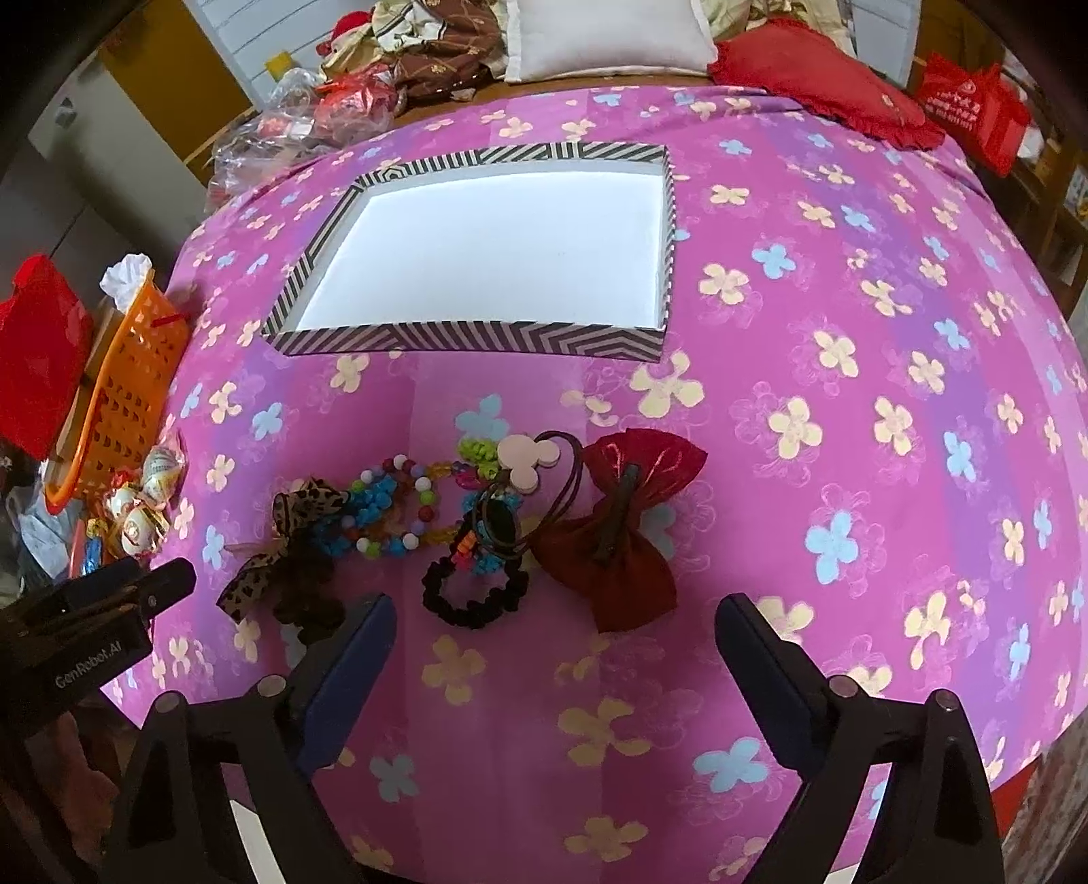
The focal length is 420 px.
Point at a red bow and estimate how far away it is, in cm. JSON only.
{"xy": [598, 553], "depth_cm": 20.9}
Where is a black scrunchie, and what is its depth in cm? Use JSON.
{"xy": [500, 600], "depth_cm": 21.7}
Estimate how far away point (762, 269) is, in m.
0.262
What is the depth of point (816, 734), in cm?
5.6
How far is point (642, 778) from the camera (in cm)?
18.4
